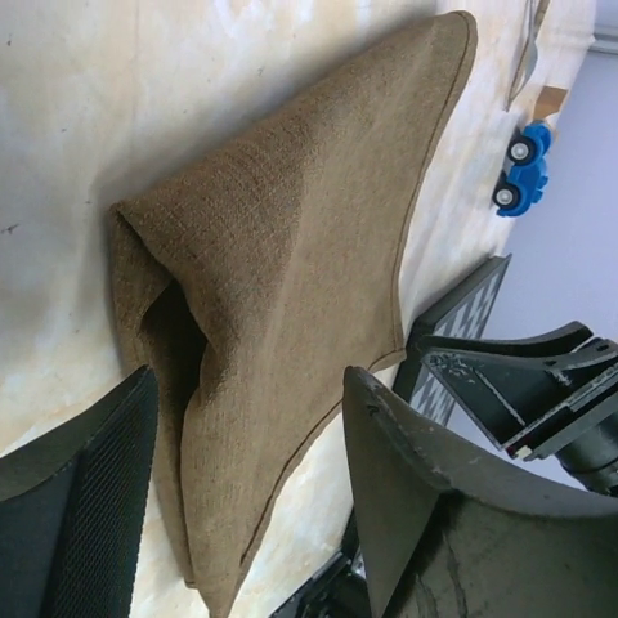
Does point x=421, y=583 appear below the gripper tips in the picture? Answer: yes
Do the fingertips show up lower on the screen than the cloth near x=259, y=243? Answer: yes
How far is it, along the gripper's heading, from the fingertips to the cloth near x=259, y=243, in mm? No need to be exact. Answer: 46 mm
